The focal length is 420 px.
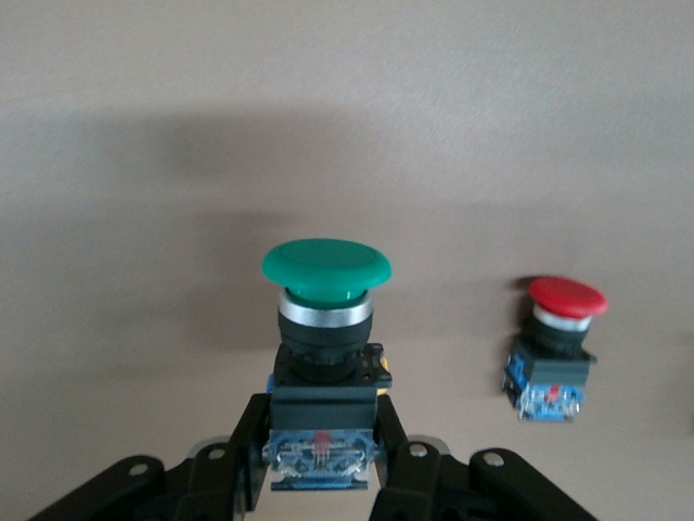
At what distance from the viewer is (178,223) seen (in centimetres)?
21.7

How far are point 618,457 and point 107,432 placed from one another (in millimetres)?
329

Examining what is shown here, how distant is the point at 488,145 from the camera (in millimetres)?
212

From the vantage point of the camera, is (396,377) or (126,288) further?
(396,377)

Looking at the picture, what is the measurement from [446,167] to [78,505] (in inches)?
7.61

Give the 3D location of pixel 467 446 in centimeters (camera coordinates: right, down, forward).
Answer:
(7.6, 11.9, 27.0)

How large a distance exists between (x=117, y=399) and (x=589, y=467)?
30.6 cm

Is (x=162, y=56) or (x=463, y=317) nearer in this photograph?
(x=162, y=56)

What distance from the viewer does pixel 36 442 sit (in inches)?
9.99

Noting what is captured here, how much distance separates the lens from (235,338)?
0.783 feet

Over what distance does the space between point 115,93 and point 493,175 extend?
0.622 ft

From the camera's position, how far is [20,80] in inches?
7.59

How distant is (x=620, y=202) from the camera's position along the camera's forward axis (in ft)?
0.734

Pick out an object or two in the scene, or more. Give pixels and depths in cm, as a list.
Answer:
- red-capped button [558,348]: 21.9 cm
- green button [324,271]: 11.7 cm

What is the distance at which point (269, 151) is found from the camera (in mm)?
208

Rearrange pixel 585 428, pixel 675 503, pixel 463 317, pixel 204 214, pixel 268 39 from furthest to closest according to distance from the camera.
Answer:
1. pixel 675 503
2. pixel 585 428
3. pixel 463 317
4. pixel 204 214
5. pixel 268 39

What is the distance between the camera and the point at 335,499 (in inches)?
10.95

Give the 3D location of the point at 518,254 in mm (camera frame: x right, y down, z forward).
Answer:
(93, -4, 230)
